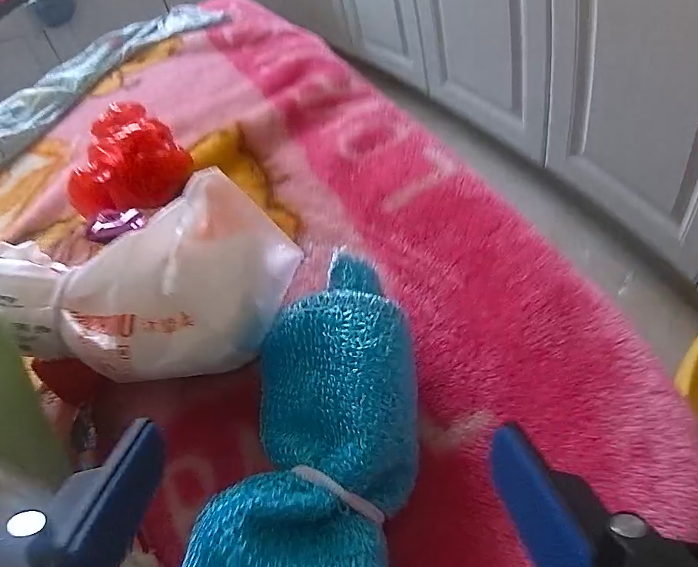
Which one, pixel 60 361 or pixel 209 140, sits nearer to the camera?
pixel 60 361

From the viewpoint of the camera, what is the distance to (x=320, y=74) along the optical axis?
33.0cm

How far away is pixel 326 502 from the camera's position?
0.387ft

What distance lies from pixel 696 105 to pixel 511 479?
2.201ft

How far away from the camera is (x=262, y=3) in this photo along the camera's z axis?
1.524 meters

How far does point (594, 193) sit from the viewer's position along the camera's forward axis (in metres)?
0.811

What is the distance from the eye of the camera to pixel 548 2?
0.634 metres

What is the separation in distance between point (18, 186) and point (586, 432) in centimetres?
48.1

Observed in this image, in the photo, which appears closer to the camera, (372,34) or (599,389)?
(599,389)

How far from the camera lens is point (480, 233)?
8.28 inches

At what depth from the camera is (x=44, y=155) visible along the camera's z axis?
391mm

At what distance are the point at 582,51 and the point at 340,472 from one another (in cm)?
77.6

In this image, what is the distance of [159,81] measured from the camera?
422 millimetres

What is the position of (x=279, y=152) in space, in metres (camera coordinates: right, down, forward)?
(-0.043, -0.082, 0.286)

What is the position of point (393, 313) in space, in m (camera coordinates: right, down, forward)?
(0.014, 0.009, 0.147)

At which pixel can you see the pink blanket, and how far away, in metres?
[486, 228], 0.211 metres

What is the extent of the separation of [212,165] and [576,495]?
0.892 ft

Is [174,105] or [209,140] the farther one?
[174,105]
